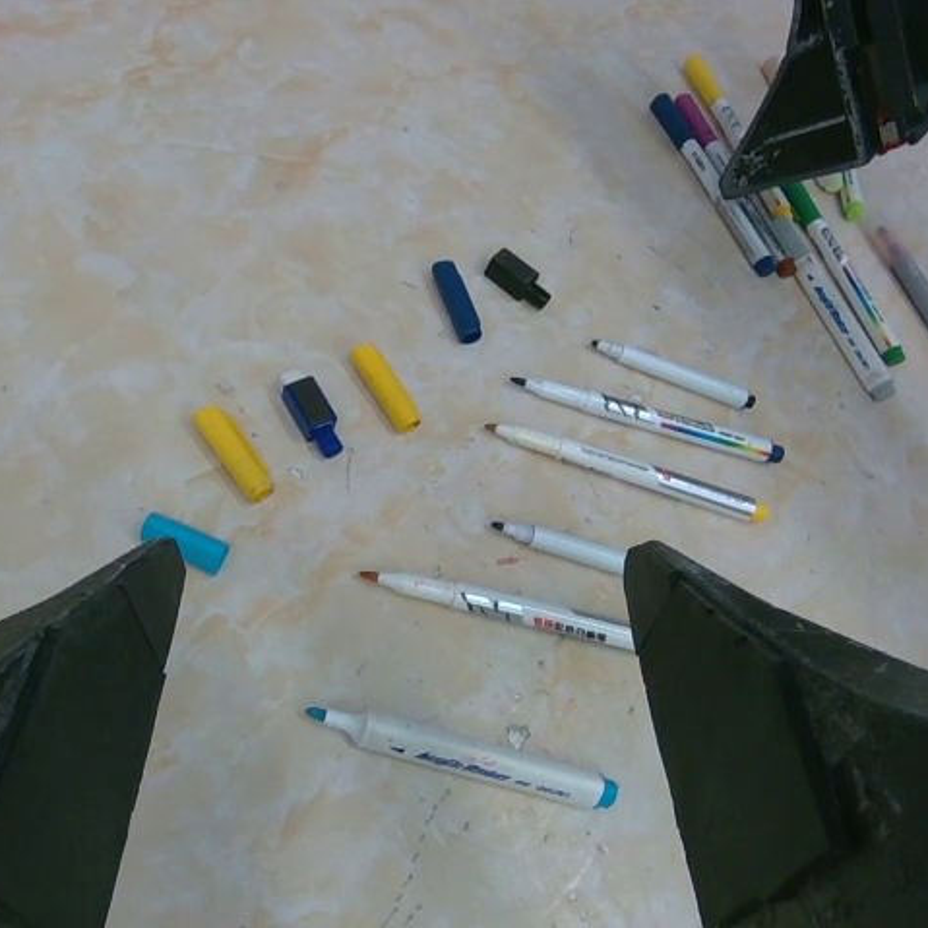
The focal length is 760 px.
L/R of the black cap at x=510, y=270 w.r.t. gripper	Right.
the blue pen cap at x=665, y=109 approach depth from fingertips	0.387 m.
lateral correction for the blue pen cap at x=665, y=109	Right.
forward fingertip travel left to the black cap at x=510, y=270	0.225 m.
